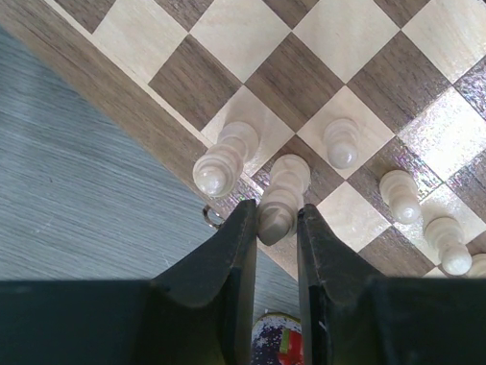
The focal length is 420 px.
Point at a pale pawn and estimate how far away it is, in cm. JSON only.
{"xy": [219, 166], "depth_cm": 14.0}
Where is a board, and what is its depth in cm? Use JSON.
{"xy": [482, 38], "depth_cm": 16.0}
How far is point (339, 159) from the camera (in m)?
0.156
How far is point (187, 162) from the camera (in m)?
0.192
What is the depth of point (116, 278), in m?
0.249
